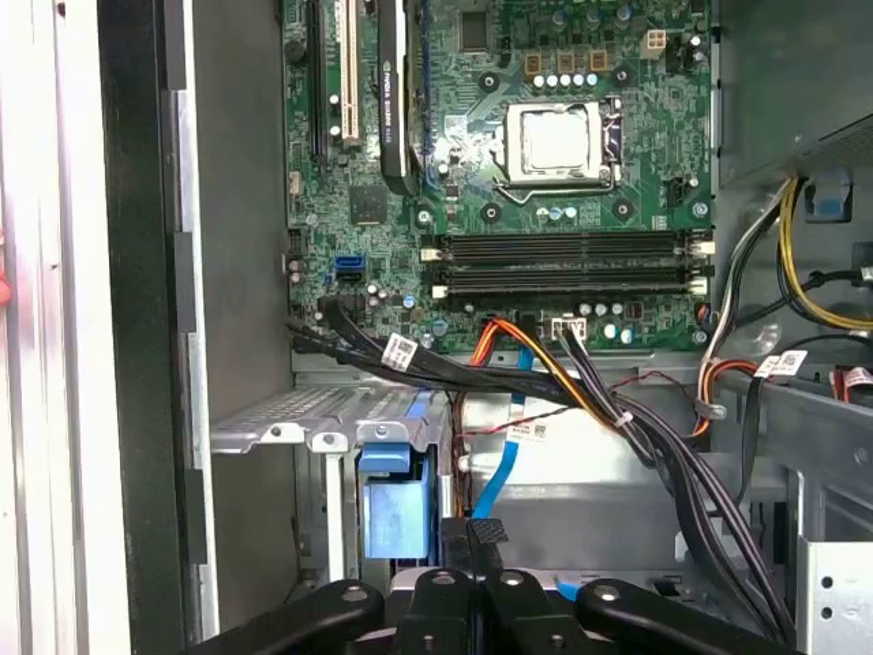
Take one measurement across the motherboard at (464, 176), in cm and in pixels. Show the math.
Real span ~ 24.5 cm
Endpoints: (288, 176), (709, 176)
Span in pixels = 709 - 288 = 421 px
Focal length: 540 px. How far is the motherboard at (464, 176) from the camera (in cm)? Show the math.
Distance = focal length * real span / span in pixels = 540 * 24.5 / 421 = 31.4 cm
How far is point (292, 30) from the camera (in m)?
0.32
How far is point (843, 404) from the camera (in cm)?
19.8
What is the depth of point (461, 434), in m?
0.27
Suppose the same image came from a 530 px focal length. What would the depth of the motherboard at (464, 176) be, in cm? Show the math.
Distance = focal length * real span / span in pixels = 530 * 24.5 / 421 = 30.8 cm
